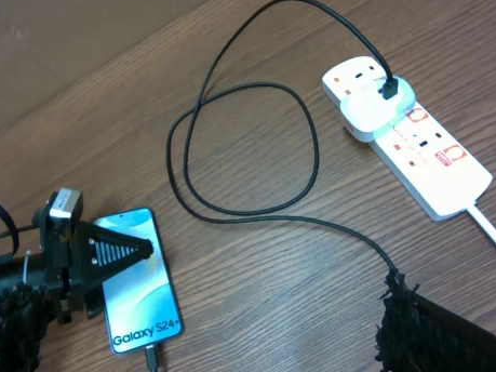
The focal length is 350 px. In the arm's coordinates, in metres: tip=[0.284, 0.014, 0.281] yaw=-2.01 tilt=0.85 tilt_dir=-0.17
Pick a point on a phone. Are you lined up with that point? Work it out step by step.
Phone: at (143, 313)
Where the gripper would land, going straight down: (302, 313)
Offset right in the image ≈ -0.172 m
Offset up in the image ≈ 0.000 m
Image right, in the arm's axes = (cos(yaw), sin(yaw)) = (cos(-2.01), sin(-2.01)) = (-0.425, -0.905)
Image up, in the arm's axes = (-sin(yaw), cos(yaw)) = (0.905, -0.425)
Move = offset right × image right + offset up × image up = -0.172 × (-0.425, -0.905) + 0.000 × (0.905, -0.425) = (0.073, 0.156) m
New position = tip + move = (0.284, 0.014) + (0.073, 0.156) = (0.357, 0.170) m
Length of the move = √(0.073² + 0.156²) = 0.172 m
Lined up (within 0.02 m)? 0.172 ≥ 0.02, so no
